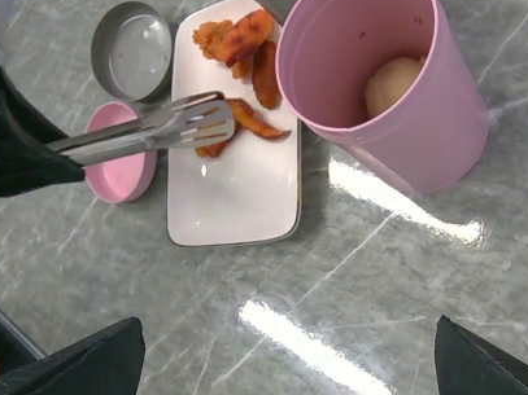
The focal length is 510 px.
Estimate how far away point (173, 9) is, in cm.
59.1
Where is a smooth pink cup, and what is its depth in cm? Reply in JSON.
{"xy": [374, 12], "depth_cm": 34.8}
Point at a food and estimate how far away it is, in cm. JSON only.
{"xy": [396, 75], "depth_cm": 40.4}
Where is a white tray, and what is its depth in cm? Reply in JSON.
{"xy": [235, 198], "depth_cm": 50.7}
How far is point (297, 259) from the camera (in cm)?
47.8
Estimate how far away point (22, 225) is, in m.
0.69
